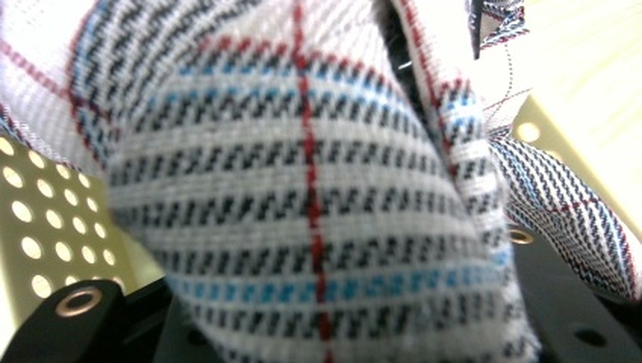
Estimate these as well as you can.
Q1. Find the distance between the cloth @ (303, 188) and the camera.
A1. about 0.046 m

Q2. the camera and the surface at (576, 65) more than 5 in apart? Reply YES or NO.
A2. YES

